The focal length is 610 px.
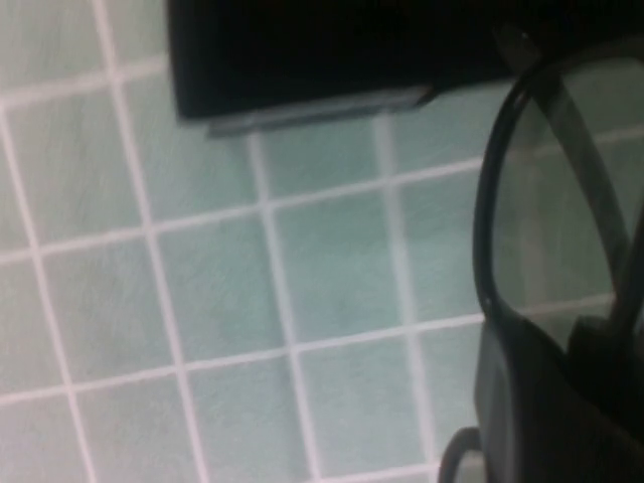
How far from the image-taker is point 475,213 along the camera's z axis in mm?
211

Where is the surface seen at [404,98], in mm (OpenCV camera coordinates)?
(28, -52, 204)

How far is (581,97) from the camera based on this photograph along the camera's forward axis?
200 mm

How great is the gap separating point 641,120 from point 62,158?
0.646 feet

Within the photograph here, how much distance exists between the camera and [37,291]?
22.7 centimetres

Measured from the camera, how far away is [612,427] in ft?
0.236

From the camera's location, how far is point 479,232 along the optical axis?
0.695 feet

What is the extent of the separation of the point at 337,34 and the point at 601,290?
0.396 ft

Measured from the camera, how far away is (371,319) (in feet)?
0.722

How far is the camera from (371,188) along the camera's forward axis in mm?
212

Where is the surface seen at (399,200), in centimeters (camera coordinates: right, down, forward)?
(2.8, -1.9, 21.2)

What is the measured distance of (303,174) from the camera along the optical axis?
21.3cm

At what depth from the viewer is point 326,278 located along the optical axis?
219 millimetres

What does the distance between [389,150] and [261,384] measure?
97mm

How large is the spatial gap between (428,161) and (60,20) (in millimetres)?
135

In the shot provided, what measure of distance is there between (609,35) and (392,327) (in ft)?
0.389

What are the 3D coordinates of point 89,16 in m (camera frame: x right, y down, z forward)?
(-0.079, -0.081, 0.210)

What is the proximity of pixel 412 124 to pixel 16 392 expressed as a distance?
177mm
